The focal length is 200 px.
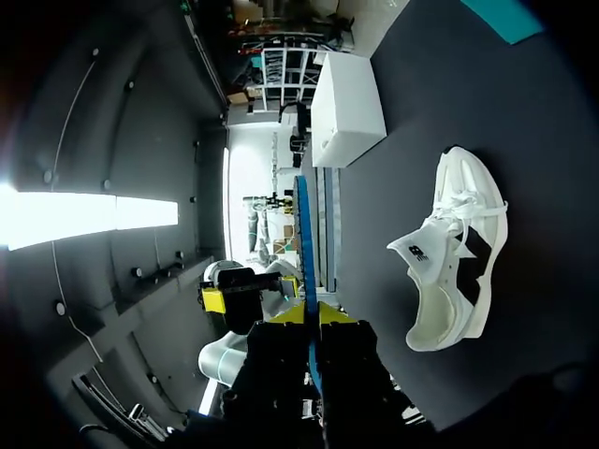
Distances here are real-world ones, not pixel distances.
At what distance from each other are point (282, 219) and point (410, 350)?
14.277 ft

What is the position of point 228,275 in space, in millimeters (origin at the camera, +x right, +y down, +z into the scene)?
(-133, 72, 286)

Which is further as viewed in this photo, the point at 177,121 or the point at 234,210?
the point at 234,210

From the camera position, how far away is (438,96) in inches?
9.52

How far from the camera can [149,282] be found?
87.41 inches

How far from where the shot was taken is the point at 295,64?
118.20 inches

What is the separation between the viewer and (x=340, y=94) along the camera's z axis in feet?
1.369

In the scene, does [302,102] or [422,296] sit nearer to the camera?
[422,296]

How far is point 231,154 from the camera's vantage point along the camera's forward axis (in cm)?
451.0

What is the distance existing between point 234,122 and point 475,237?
553.9cm

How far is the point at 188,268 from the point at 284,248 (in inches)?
90.11

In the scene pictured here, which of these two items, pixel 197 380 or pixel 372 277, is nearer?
pixel 372 277

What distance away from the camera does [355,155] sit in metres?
0.635

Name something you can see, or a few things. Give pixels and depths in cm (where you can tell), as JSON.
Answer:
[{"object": "insole", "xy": [306, 247]}, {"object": "shoe", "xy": [456, 265], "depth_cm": 17.9}]

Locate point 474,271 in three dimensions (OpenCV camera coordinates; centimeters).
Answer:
(19.7, 5.1, 17.6)

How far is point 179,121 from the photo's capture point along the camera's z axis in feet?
9.969

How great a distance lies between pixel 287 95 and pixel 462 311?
204.83 inches

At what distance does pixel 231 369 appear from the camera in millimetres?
397
